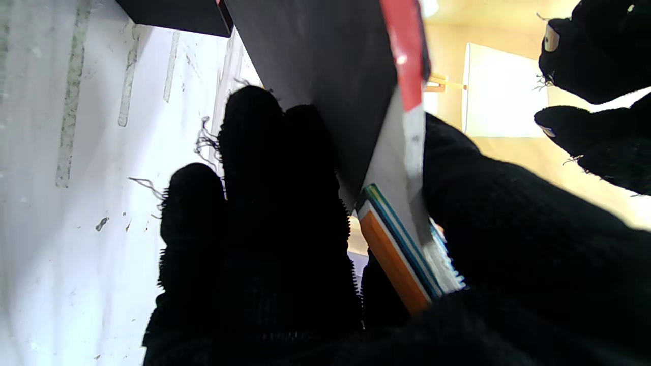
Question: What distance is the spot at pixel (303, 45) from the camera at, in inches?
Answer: Looks like 3.6 in.

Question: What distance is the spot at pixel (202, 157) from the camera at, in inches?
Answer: Looks like 13.4 in.

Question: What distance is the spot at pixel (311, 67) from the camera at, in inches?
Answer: Looks like 3.7 in.

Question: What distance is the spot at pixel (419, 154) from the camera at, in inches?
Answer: Looks like 2.8 in.

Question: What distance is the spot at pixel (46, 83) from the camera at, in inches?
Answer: Looks like 6.0 in.

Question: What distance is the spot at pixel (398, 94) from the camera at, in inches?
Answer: Looks like 2.4 in.

